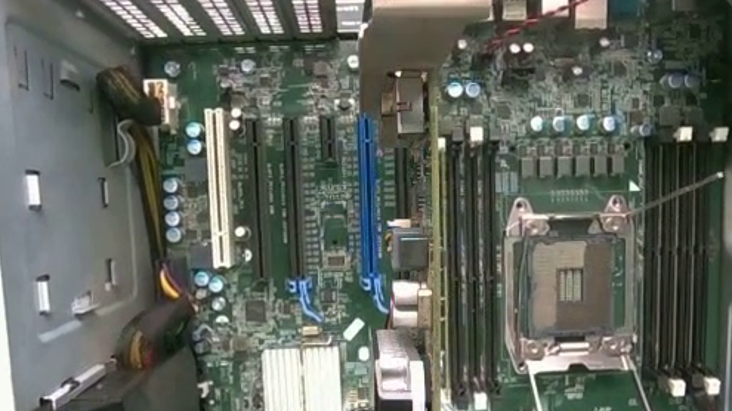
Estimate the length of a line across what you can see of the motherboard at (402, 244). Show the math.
Real size ~ 31.6 cm
Edge pixels: (167, 241), (717, 250)
Apparent size = sqrt((717 - 167)**2 + (250 - 241)**2) = 550 px
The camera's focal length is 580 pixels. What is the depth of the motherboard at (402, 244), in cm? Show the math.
Distance = focal length * real size / apparent size = 580 * 31.6 / 550 = 33.3 cm
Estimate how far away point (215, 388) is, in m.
0.338
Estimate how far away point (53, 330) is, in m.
0.218
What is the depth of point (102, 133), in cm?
26.9
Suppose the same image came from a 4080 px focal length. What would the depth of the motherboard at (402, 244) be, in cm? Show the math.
Distance = focal length * real size / apparent size = 4080 * 31.6 / 550 = 234.4 cm
